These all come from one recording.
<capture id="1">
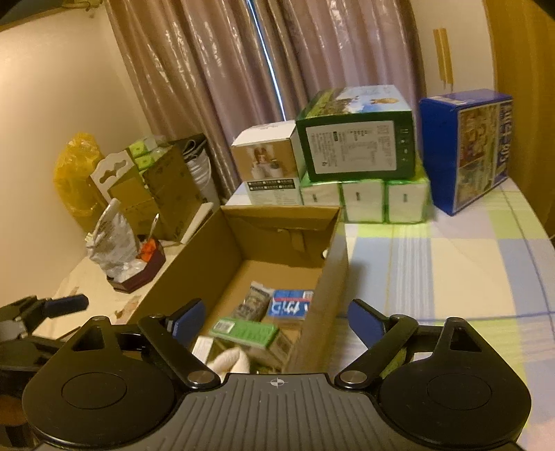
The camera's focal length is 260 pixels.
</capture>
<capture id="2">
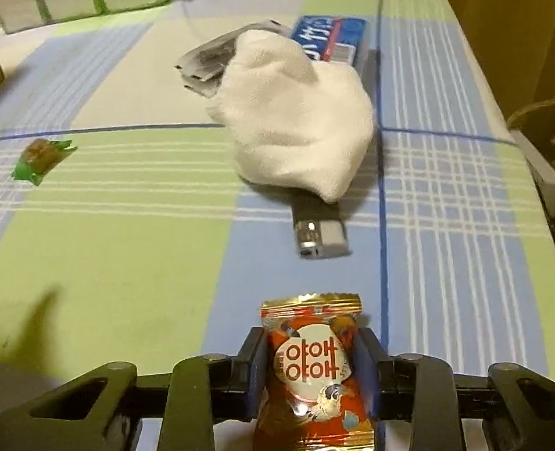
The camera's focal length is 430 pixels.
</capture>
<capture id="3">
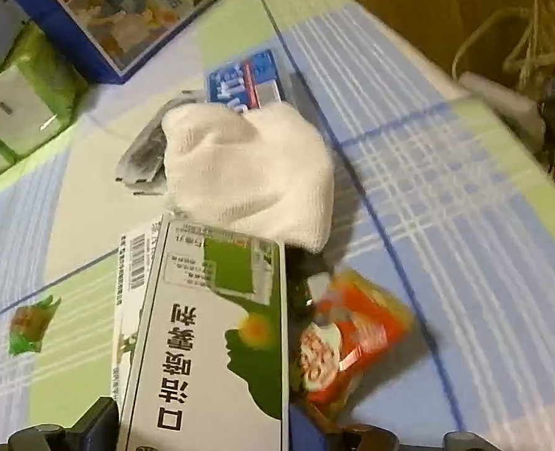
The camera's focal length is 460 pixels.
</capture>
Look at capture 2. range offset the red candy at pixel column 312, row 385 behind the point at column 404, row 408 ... 34 millimetres
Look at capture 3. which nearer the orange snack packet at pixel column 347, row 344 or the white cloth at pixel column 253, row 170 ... The orange snack packet
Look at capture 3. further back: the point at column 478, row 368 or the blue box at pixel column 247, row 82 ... The blue box at pixel column 247, row 82
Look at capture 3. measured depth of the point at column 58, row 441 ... 88 millimetres
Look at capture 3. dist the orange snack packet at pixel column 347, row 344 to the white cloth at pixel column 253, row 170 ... 101 millimetres
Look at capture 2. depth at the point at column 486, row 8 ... 581 millimetres
